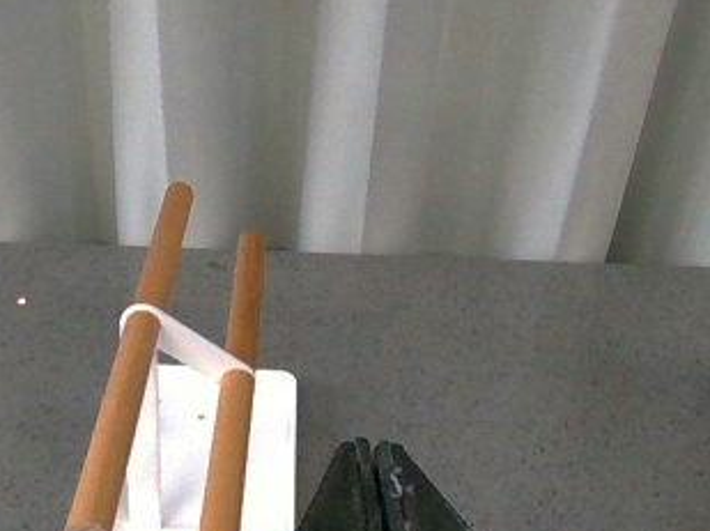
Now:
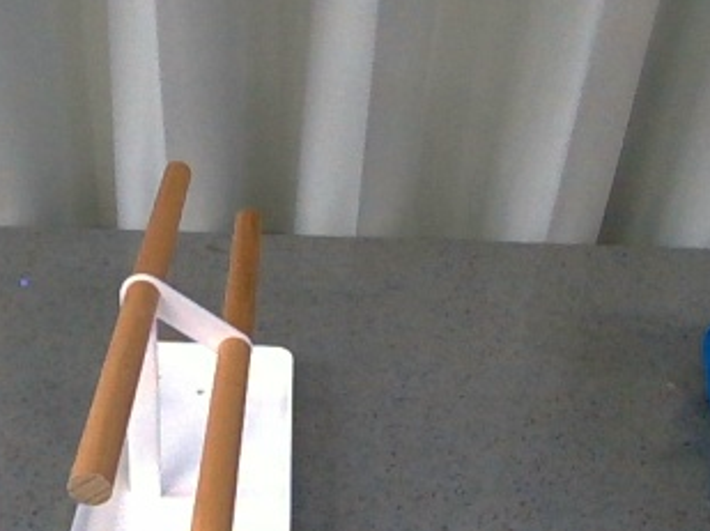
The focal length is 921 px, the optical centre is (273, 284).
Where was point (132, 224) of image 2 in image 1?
[132, 240]
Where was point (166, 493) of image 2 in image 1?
[166, 524]
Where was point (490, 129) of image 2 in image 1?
[498, 145]
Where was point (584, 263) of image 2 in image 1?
[594, 282]
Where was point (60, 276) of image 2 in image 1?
[59, 295]
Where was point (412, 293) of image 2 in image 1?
[418, 313]
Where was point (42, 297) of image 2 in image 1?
[40, 316]
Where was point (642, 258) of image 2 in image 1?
[652, 277]
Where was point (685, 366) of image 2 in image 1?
[698, 391]
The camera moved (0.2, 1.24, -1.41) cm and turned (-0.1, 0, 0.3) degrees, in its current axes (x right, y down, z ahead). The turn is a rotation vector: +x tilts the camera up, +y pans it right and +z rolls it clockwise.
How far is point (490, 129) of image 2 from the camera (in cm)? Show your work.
In image 1: (498, 145)
Lens distortion: small
Corrected for the turn = (498, 145) rotated by (0.1, 0, -0.3) degrees = (497, 142)
Disparity in y = 142 - 129 = 13 px
Pixels from centre = 142 - 284 = -142 px
Depth = (focal length · move down - pixels from centre · move ahead) / disparity = (921 · 1.24 - (-142) · (-1.41)) / 13 = (1142.04 - 200.22) / 13 = 941.82 / 13 = 72.4 cm
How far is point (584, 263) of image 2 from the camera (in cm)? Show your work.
In image 1: (594, 282)
Lens distortion: small
Corrected for the turn = (594, 282) rotated by (0.1, 0, -0.3) degrees = (594, 279)
Disparity in y = 279 - 263 = 16 px
Pixels from centre = 279 - 284 = -5 px
Depth = (focal length · move down - pixels from centre · move ahead) / disparity = (921 · 1.24 - (-5) · (-1.41)) / 16 = (1142.04 - 7.05) / 16 = 1134.99 / 16 = 70.9 cm
